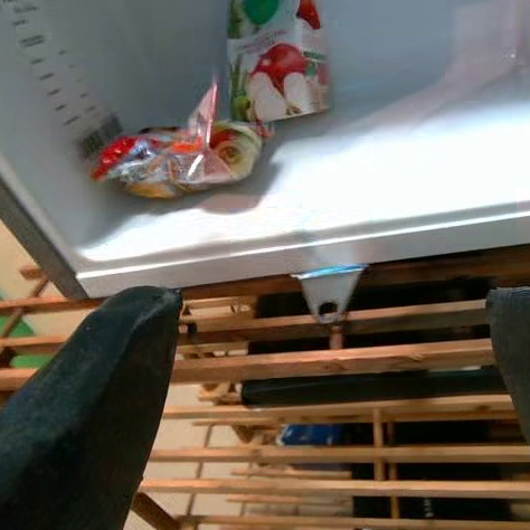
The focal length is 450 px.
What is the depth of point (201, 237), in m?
0.29
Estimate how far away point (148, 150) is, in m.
0.31
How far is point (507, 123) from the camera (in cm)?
30.5
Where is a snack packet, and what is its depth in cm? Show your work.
Pixel: (275, 35)
Opposite edges: (229, 57), (325, 57)
Size in pixels = 325 - 229 = 96 px
Actual size ≈ 7.7 cm
Distance = focal length · actual size / size in pixels = 450 · 7.7 / 96 = 36.1 cm
